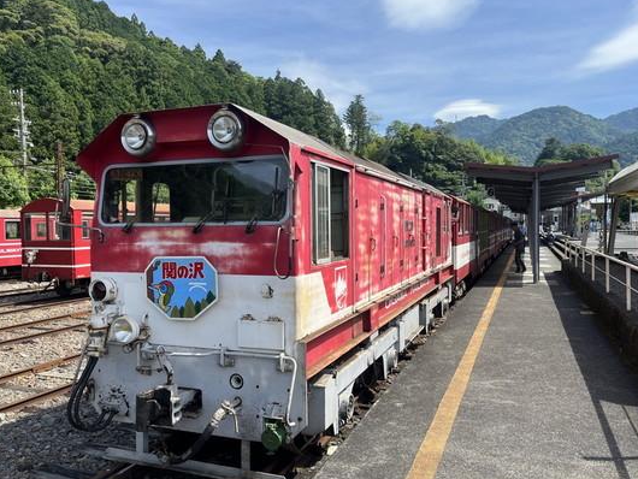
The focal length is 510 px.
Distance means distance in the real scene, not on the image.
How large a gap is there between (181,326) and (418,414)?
2906mm

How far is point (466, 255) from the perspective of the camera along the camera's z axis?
49.4ft

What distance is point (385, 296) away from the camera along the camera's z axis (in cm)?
647

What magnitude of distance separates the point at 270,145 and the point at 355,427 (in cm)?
315

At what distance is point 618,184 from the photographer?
53.3 feet

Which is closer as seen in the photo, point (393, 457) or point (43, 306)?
point (393, 457)

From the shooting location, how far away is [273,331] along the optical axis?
4074 millimetres

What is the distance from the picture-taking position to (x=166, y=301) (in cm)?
440

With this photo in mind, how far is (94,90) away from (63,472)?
228 feet

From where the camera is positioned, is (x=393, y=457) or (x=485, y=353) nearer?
(x=393, y=457)

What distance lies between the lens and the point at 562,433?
513 cm

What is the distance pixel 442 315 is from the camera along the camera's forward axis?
1149 cm

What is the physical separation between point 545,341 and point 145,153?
24.4 feet

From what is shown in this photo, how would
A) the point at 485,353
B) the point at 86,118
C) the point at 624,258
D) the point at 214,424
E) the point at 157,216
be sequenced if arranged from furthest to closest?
1. the point at 86,118
2. the point at 624,258
3. the point at 485,353
4. the point at 157,216
5. the point at 214,424

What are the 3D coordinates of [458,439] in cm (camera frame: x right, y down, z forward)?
(136, 196, 502)

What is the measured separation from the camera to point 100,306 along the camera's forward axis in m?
4.57

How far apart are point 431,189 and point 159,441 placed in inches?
292

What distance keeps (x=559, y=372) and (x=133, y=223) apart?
596 centimetres

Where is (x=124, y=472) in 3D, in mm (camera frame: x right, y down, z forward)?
(-1662, 1990, 4370)

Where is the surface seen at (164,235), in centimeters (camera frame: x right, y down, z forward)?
(-136, -4, 449)

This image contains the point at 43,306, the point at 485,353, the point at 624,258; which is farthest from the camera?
the point at 624,258

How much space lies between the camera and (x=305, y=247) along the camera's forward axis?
4.25 meters

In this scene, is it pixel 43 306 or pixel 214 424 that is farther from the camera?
pixel 43 306
